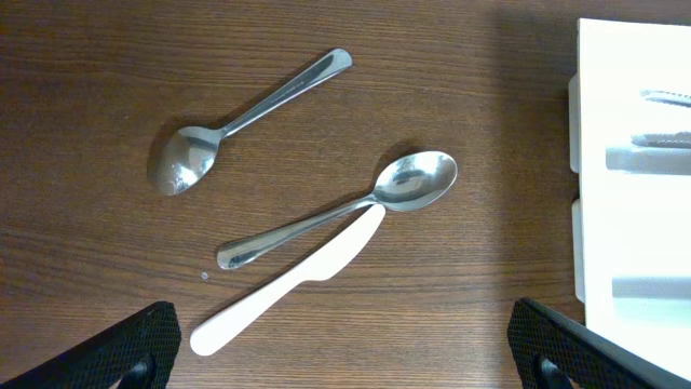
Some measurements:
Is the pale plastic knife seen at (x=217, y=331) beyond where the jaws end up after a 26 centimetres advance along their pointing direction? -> no
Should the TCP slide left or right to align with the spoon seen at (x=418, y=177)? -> Hmm, right.
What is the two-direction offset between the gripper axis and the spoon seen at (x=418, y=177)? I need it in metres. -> The in-plane displacement from the gripper axis to the spoon seen at (x=418, y=177) amounts to 0.057 metres to the right and 0.038 metres down.
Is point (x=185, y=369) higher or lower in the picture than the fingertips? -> In the picture, point (x=185, y=369) appears lower than the fingertips.
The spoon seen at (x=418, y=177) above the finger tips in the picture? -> Yes.
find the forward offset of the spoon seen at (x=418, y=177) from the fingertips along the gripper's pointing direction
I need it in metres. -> Roughly 0.185 metres.
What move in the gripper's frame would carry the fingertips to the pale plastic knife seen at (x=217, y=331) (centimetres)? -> Go 9.7 centimetres to the left, 13.5 centimetres down and 12.0 centimetres forward.
